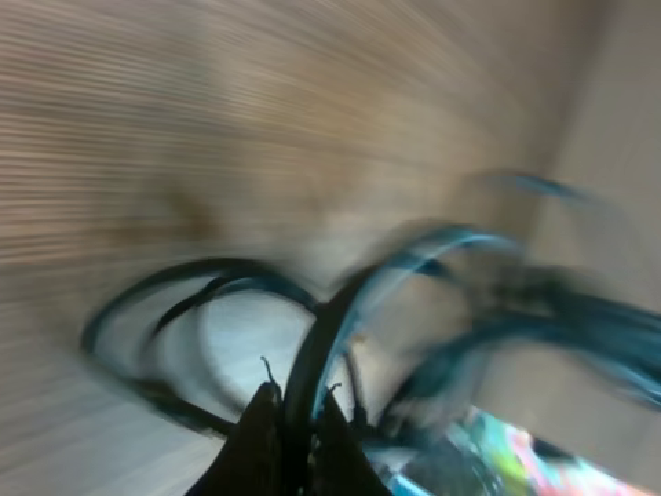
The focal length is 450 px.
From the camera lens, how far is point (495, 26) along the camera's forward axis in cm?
40.2

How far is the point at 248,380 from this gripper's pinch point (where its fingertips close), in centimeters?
20.2

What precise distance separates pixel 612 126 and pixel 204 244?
0.77m

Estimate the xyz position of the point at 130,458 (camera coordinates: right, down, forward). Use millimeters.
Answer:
(-105, 110, 224)

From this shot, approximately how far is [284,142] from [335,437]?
192 millimetres

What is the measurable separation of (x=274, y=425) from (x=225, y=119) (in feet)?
0.53

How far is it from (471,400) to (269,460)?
94.9cm

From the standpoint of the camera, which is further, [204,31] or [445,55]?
[445,55]

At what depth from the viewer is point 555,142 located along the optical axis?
0.71m

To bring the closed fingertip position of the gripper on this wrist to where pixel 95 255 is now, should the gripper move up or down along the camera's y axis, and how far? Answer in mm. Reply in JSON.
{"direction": "up", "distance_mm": 31}

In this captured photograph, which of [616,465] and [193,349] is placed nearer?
[193,349]

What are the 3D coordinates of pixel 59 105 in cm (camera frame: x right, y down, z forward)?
(-9.2, -4.9, 14.5)

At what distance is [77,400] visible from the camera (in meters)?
0.19

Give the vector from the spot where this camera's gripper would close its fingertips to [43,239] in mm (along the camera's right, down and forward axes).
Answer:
(-96, -37, 60)

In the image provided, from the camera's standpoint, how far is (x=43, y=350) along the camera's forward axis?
6.61 inches

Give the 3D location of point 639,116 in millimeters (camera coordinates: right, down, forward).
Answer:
(481, -205, 729)

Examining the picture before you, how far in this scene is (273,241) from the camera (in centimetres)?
25.9

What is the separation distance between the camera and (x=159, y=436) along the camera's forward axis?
0.23 meters

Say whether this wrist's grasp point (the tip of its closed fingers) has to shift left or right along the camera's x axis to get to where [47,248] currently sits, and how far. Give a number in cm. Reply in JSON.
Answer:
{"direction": "left", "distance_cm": 9.6}

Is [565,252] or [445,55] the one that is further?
[565,252]

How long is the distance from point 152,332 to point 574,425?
2.790 feet

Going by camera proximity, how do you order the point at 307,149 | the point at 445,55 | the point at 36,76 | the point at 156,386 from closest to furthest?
the point at 36,76 → the point at 156,386 → the point at 307,149 → the point at 445,55

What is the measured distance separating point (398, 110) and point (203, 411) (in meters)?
0.24

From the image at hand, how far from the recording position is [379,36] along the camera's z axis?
0.898 feet

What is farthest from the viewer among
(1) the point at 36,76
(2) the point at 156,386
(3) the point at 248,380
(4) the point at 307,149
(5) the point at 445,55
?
(5) the point at 445,55

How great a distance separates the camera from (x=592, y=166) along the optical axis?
2.514ft

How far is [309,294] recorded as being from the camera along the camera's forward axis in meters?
0.31
